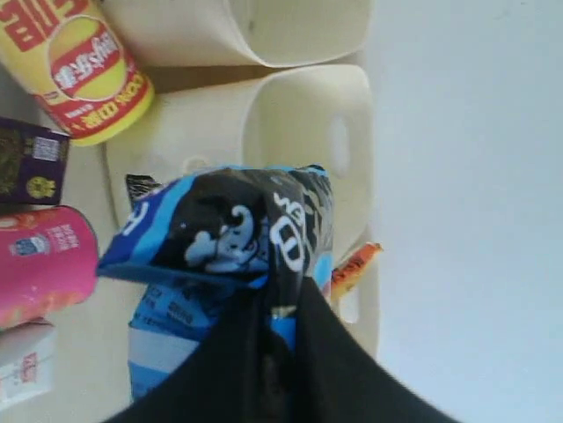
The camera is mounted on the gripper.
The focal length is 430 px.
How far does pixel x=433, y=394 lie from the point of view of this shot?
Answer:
545 millimeters
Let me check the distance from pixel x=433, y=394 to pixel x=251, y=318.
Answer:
543 millimeters
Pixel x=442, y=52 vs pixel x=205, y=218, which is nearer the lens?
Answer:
Pixel x=205, y=218
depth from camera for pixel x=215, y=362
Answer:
76 millimeters
